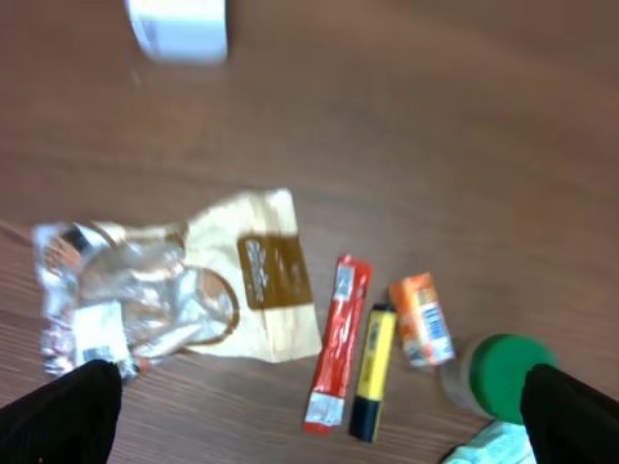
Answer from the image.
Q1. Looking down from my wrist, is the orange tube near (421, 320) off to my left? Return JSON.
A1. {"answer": false}

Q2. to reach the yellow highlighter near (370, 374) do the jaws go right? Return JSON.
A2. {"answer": true}

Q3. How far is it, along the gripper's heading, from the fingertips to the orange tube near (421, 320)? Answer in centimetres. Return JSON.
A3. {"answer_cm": 21}

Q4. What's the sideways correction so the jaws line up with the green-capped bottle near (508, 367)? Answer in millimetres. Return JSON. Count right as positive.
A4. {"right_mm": 139}

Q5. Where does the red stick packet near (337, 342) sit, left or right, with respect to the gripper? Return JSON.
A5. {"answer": "right"}

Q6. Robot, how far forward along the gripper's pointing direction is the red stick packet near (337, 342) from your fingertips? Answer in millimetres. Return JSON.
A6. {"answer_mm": 227}

